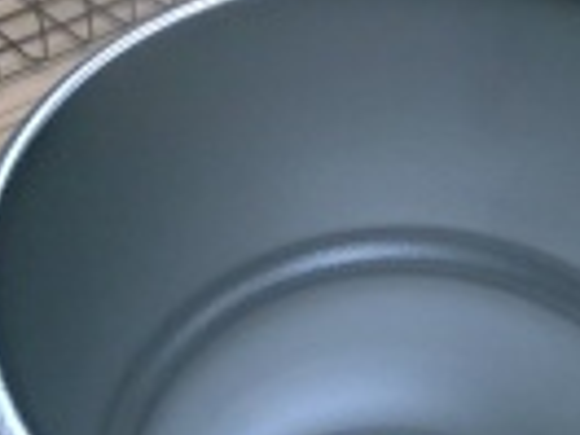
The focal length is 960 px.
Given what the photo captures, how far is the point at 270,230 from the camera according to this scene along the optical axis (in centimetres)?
10.4

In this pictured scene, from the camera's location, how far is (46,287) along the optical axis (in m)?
0.079

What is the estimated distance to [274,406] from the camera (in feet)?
0.398

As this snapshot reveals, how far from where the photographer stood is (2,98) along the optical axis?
0.766ft

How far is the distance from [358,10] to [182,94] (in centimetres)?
1.9

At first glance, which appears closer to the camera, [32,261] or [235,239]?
[32,261]

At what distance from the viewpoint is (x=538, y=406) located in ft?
0.386

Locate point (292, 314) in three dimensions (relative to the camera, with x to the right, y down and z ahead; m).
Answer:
(0.000, 0.012, 0.114)

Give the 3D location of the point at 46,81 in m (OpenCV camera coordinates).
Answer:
(-0.060, -0.034, 0.240)

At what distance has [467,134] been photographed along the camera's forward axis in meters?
0.100

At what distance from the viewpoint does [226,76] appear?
0.091 m

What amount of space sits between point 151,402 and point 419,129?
4.0 cm

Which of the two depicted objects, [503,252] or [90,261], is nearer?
[90,261]

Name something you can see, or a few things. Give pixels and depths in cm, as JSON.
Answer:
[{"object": "silver cup", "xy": [459, 371], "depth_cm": 12.1}]

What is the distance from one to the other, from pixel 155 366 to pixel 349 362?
3.1 cm

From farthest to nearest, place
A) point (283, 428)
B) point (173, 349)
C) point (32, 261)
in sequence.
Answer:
point (283, 428) > point (173, 349) > point (32, 261)

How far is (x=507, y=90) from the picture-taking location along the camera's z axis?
3.77 inches
